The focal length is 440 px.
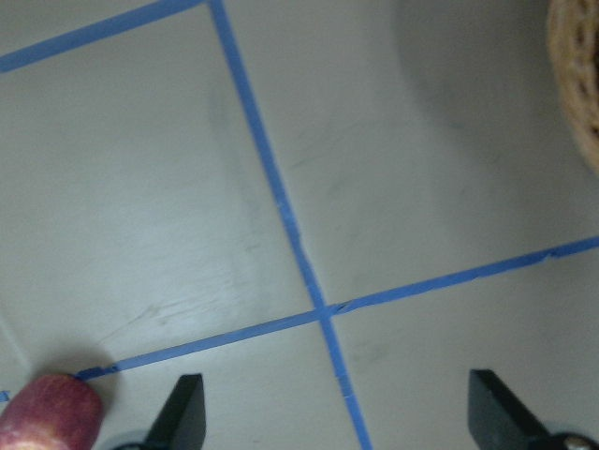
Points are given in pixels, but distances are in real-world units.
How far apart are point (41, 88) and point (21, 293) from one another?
158mm

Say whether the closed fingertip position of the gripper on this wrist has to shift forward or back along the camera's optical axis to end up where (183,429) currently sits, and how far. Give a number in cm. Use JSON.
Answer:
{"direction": "back", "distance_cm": 3.9}

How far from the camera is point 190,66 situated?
278 mm

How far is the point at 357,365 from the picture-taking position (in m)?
0.357

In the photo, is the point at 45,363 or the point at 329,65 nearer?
the point at 329,65

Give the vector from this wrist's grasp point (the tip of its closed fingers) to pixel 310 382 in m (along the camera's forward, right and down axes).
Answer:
(0.202, -0.004, 0.074)

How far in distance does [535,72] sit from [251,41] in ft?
0.601

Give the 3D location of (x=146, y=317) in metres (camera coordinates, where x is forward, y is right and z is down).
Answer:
(0.342, -0.122, 0.072)

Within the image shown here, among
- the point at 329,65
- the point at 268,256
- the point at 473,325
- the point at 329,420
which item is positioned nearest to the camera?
the point at 329,65

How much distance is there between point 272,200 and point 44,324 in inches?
8.31

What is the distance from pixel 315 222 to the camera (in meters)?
0.314

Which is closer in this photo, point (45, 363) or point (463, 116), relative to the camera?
point (463, 116)

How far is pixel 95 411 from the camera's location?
352mm

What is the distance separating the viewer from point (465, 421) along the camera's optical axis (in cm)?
37.7

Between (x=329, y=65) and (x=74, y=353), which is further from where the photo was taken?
(x=74, y=353)

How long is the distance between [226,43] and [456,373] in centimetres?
30.7

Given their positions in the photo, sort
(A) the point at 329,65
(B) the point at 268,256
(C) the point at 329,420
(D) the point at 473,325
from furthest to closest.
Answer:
1. (C) the point at 329,420
2. (D) the point at 473,325
3. (B) the point at 268,256
4. (A) the point at 329,65

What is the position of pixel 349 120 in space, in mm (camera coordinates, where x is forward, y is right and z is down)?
(290, 32, -70)

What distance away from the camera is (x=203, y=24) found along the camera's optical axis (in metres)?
0.270

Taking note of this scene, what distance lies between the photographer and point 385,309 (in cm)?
33.9

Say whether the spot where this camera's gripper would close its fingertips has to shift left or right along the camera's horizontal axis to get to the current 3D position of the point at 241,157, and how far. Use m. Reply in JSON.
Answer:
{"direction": "left", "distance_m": 0.053}

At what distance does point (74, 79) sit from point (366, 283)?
0.806 feet

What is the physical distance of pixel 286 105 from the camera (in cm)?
28.6

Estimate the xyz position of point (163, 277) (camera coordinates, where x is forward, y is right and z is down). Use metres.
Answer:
(0.329, -0.104, 0.039)

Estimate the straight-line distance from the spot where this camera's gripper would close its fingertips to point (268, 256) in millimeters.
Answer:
171

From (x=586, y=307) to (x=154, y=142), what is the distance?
1.138 ft

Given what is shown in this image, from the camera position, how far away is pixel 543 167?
0.301 metres
